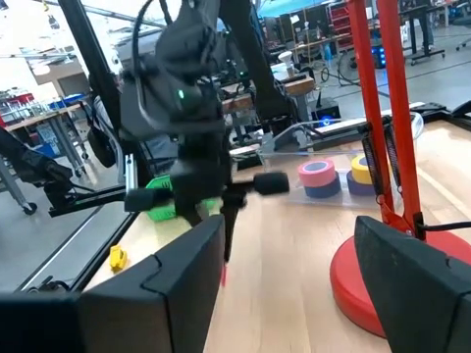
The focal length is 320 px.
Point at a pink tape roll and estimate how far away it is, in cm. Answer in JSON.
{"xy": [317, 172], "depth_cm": 47.7}
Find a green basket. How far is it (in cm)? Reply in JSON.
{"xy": [160, 216], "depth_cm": 61.9}
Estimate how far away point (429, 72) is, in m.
4.601
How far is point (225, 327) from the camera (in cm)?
33.4
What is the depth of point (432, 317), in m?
0.066
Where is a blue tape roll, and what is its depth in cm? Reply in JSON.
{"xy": [326, 191], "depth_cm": 49.5}
